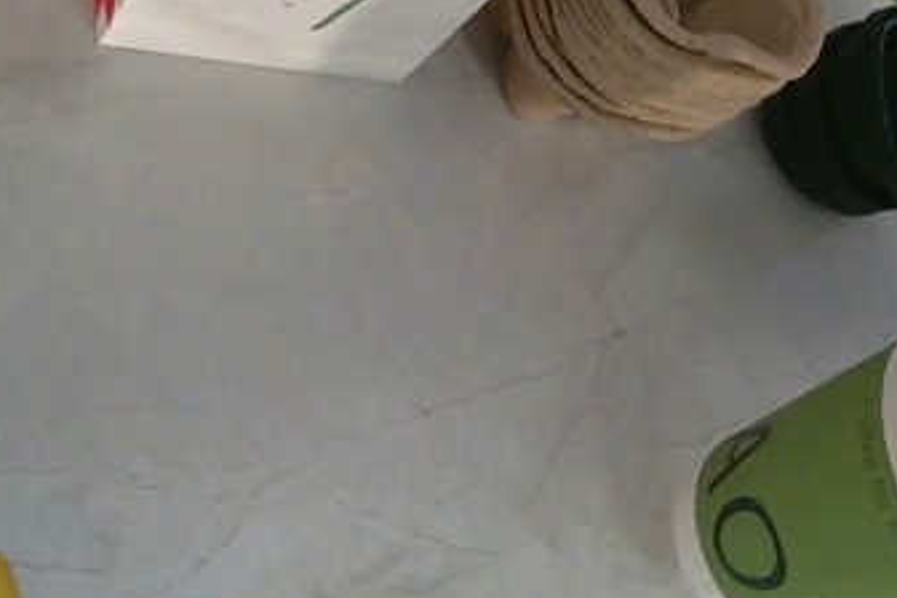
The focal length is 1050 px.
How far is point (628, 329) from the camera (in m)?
0.41
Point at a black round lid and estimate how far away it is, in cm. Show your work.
Position in the image: (858, 113)
Edge pixels: (834, 31), (868, 215)
Size in the image = √((868 − 834)² + (215 − 31)²) = 187 px
Physical size ≈ 8.6 cm
Depth = focal length × physical size / size in the image = 1050 × 8.6 / 187 = 48.3 cm
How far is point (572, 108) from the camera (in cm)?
38.1
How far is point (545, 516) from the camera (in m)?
0.35
